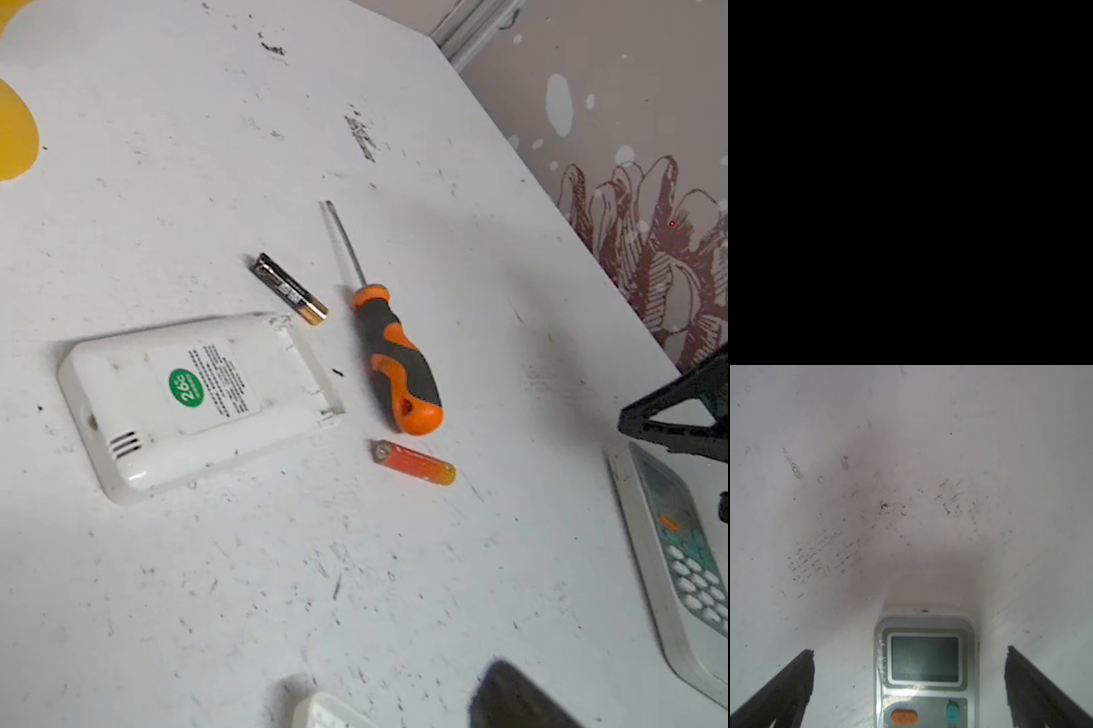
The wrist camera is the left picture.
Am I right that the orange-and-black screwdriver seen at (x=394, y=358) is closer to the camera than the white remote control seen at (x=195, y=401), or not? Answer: No
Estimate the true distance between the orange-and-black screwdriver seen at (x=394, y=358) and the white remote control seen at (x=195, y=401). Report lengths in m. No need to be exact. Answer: 0.14 m
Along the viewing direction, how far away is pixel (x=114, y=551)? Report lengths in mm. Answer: 208 mm
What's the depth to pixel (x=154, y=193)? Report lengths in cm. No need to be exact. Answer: 32 cm
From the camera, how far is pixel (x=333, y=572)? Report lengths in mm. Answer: 275 mm
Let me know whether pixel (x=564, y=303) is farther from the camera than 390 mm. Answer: Yes
